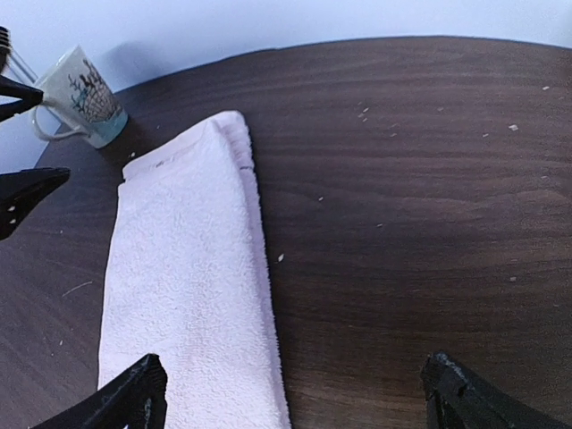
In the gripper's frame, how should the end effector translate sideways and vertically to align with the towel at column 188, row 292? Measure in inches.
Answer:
2.9 inches to the left and 1.8 inches down.
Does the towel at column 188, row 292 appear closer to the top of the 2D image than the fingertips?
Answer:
Yes.
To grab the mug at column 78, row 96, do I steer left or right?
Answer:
Left.
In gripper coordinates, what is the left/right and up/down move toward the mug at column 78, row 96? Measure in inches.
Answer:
10.9 inches to the left and 4.0 inches up.
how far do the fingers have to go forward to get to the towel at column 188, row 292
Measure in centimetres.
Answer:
~9.8 centimetres.
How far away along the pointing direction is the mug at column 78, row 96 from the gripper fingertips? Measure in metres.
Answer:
~0.277 metres.
